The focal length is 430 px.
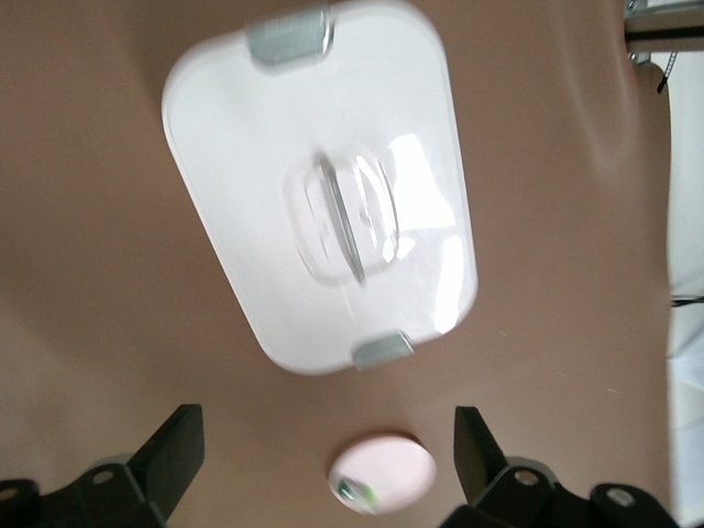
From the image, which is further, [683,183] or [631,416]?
[631,416]

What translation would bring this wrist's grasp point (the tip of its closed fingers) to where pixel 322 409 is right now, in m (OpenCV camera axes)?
(-0.042, 0.165, 0.521)

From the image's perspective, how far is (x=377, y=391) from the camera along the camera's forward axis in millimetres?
687

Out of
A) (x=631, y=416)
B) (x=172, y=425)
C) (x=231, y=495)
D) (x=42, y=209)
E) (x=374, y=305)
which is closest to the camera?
(x=172, y=425)

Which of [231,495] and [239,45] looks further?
[231,495]

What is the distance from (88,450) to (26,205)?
387 millimetres

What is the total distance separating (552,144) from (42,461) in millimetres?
863

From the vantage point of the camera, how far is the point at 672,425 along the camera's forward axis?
85.5 centimetres

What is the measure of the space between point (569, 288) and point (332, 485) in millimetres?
518

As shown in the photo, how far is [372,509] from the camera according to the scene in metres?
0.777

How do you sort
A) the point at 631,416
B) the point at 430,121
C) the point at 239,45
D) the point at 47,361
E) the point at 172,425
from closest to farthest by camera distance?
the point at 172,425
the point at 239,45
the point at 430,121
the point at 47,361
the point at 631,416

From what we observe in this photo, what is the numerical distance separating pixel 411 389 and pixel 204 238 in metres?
0.404

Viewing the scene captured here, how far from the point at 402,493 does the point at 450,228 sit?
59.7cm

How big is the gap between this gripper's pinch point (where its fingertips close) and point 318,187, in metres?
0.247

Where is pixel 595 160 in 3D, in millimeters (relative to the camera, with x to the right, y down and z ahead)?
(325, -147, 573)

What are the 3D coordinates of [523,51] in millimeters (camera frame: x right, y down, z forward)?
(197, -256, 497)

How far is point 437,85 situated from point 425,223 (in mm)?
121

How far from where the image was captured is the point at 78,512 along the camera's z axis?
9.6 centimetres

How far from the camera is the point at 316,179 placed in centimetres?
36.8

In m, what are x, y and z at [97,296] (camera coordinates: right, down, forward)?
(-0.330, 0.035, 0.541)

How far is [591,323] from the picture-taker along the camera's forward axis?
0.700 meters

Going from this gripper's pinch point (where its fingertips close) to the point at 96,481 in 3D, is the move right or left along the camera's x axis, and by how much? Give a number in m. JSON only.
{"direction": "left", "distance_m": 0.052}

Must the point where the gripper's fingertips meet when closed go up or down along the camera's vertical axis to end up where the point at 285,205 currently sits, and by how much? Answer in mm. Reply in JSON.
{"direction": "up", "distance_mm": 118}

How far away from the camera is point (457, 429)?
0.152 m

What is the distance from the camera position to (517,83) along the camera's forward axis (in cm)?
51.1

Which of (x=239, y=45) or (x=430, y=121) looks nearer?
(x=239, y=45)

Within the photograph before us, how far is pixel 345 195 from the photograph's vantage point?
0.378m
